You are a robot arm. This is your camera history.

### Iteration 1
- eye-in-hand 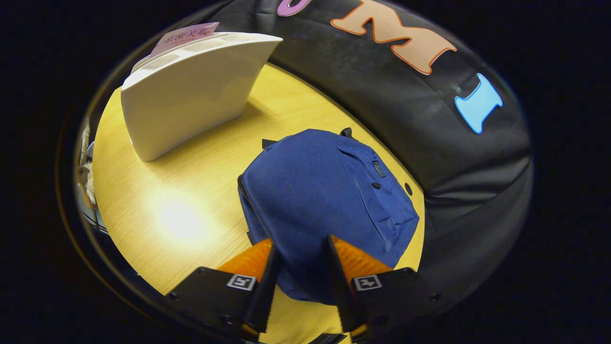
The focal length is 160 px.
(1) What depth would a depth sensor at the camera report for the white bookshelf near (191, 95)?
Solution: 118 mm
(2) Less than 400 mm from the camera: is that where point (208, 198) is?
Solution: yep
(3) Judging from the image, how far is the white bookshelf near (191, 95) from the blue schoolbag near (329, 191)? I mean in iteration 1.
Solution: 227 mm
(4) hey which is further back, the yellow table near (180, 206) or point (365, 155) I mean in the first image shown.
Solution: point (365, 155)

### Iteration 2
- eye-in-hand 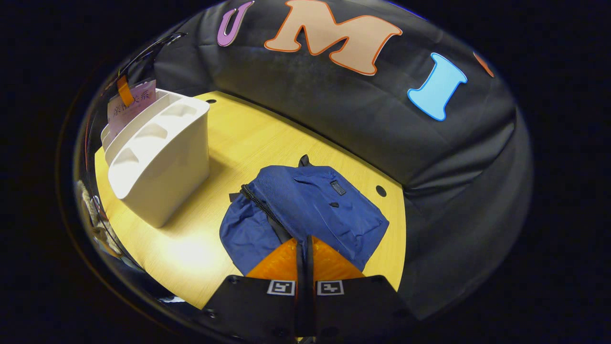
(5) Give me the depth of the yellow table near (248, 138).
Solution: 448 mm
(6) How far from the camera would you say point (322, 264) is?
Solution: 93 mm
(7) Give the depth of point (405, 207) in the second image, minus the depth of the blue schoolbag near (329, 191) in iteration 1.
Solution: 461 mm

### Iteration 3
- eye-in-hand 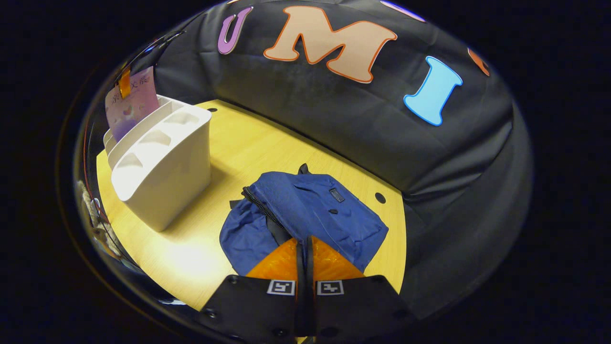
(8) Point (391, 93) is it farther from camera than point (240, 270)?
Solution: yep
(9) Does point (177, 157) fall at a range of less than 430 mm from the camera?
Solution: yep
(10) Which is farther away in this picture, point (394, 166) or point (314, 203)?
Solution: point (394, 166)

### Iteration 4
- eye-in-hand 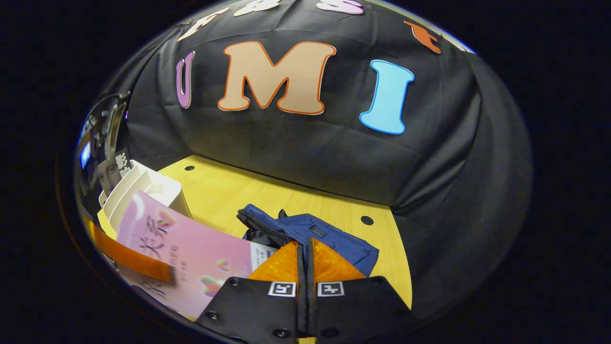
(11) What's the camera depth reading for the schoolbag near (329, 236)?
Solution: 388 mm
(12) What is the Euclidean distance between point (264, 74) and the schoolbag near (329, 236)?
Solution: 604 mm
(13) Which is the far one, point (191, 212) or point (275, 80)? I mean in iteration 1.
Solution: point (275, 80)
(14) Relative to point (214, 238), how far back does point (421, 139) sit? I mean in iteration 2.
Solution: 178 mm

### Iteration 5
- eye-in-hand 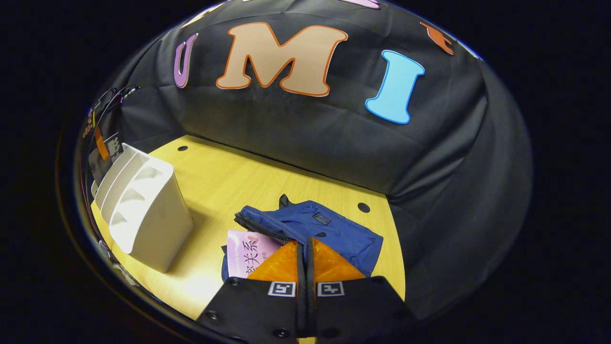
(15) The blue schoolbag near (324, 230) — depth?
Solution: 385 mm
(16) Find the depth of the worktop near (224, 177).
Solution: 478 mm
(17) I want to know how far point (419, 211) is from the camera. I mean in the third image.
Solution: 591 mm
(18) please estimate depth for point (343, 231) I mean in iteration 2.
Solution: 311 mm

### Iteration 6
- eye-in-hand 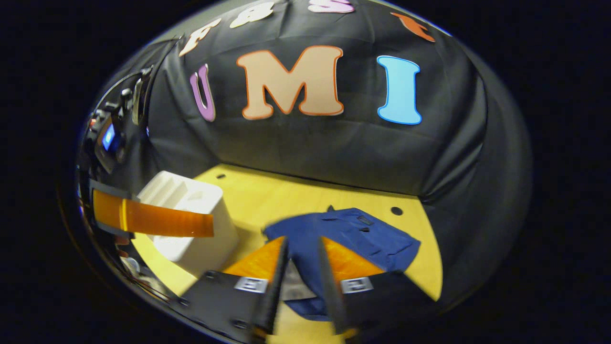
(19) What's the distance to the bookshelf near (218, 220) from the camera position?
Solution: 282 mm
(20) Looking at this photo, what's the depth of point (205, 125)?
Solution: 626 mm
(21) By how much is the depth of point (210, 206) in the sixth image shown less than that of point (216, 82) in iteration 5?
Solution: 130 mm
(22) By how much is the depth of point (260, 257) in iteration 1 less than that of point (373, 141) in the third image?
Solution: 401 mm
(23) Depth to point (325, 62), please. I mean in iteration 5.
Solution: 318 mm
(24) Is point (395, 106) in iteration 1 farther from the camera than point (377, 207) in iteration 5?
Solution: nope
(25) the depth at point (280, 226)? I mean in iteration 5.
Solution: 154 mm
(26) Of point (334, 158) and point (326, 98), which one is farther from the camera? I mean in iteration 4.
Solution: point (334, 158)
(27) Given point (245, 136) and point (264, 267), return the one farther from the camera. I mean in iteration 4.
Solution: point (245, 136)
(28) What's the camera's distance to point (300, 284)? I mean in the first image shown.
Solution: 117 mm
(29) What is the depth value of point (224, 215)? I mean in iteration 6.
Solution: 308 mm
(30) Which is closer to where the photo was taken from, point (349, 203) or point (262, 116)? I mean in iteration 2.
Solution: point (349, 203)
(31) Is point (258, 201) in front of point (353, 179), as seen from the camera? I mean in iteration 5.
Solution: yep
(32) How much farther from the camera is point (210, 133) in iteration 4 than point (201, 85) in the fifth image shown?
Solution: 171 mm
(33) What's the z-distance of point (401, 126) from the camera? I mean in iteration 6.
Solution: 414 mm
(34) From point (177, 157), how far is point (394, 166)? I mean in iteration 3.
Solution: 659 mm
